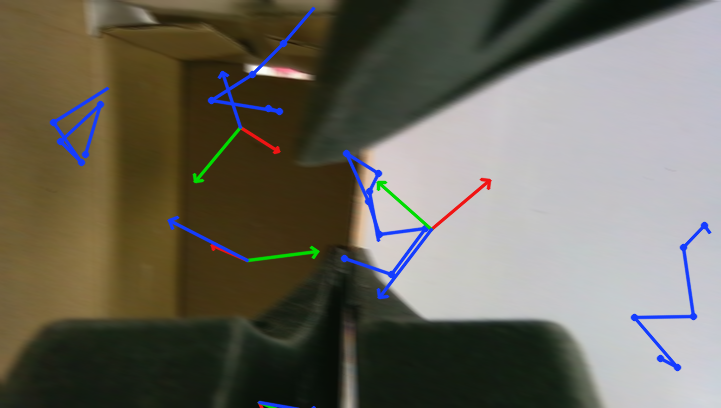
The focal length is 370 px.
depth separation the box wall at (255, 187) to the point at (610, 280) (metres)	0.405
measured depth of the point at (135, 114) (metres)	0.150
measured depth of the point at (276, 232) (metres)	0.186
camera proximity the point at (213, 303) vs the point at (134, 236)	point at (134, 236)
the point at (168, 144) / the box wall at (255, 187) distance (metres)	0.044
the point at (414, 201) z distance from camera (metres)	0.637
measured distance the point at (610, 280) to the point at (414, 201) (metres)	0.338
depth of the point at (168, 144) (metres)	0.171
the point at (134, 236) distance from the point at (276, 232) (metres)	0.062
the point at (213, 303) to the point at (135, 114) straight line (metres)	0.100
